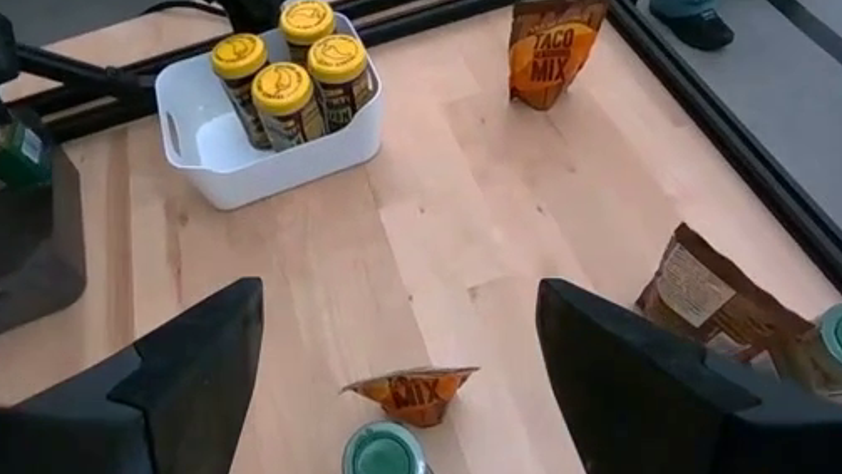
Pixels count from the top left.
> If the arm must grab whichever item is horizontally nearer the right edge of the image, which does it take, the yellow-lidded spice jar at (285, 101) or the brown packet at (556, 20)?
[A] the yellow-lidded spice jar
[B] the brown packet
[B]
> Turned upside down, would this picture show the yellow-lidded spice jar on the gripper's left?
[A] no
[B] yes
[A]
> Would taping a card over the right half of the image leave the brown packet at (556, 20) mostly uncovered?
[A] no
[B] yes
[A]
